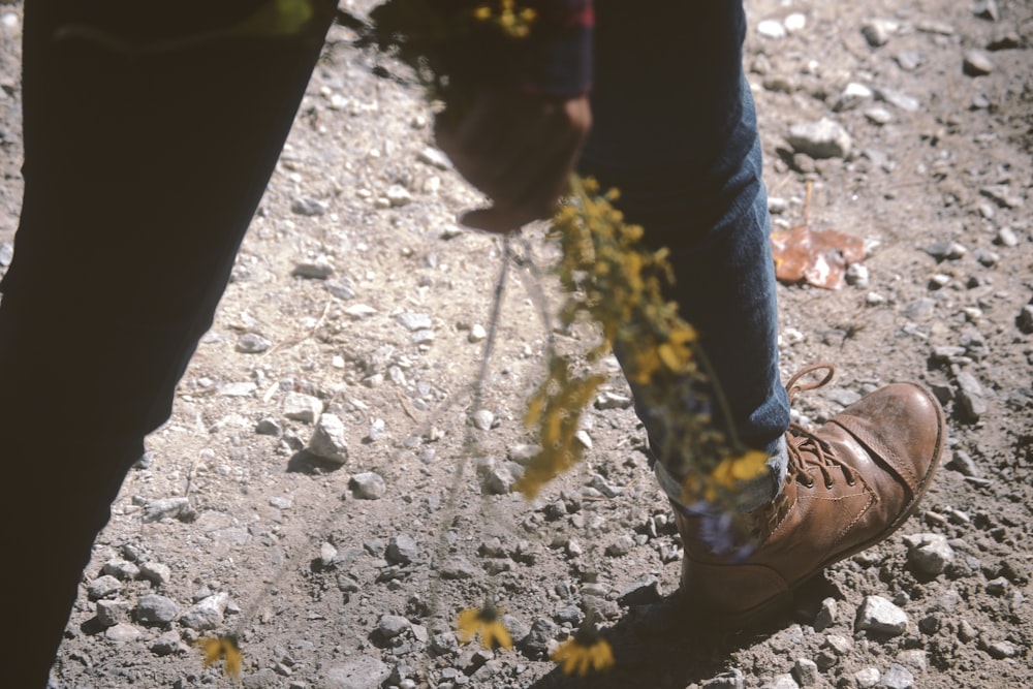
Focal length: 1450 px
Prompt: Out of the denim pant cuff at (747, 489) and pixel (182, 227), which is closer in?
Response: Pixel (182, 227)

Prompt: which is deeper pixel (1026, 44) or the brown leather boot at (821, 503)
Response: Pixel (1026, 44)

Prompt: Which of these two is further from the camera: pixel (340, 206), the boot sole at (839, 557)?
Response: Pixel (340, 206)

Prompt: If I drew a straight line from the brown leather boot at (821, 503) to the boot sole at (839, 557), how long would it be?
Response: 5.8 centimetres

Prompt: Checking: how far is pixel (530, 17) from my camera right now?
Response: 78.6 centimetres

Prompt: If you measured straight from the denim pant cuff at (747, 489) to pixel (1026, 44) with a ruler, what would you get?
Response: 91.8 centimetres

